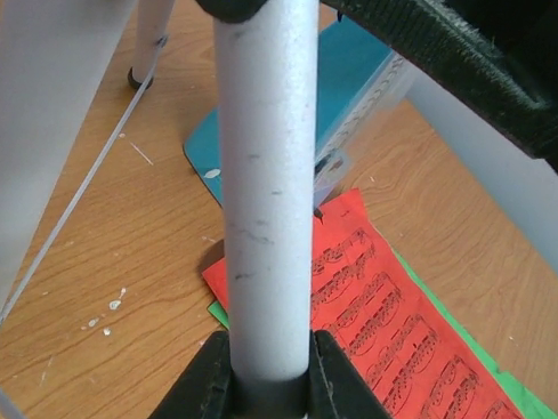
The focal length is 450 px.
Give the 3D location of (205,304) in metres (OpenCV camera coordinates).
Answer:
(-0.047, 0.061, 0.289)

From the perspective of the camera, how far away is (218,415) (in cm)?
6.2

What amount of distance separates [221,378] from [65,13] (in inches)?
2.57

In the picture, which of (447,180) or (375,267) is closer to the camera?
(375,267)

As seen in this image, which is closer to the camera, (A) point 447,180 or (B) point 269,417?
(B) point 269,417

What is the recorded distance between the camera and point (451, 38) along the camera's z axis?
82mm

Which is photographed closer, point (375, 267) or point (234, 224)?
point (234, 224)

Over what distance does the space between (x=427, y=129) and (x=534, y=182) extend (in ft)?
0.577

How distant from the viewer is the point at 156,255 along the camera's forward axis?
0.944 feet

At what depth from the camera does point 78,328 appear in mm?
236

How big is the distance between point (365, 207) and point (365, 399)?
40.1cm

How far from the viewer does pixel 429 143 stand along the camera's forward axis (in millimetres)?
645

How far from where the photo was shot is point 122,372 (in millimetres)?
237

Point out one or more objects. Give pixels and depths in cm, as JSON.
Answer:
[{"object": "blue metronome", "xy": [358, 70], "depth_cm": 26.5}]

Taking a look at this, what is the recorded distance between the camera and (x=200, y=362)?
3.01 inches

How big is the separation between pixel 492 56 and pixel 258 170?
0.062m

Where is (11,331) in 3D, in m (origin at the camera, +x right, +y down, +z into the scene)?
(-0.132, 0.060, 0.216)

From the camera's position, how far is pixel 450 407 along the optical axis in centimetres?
36.4
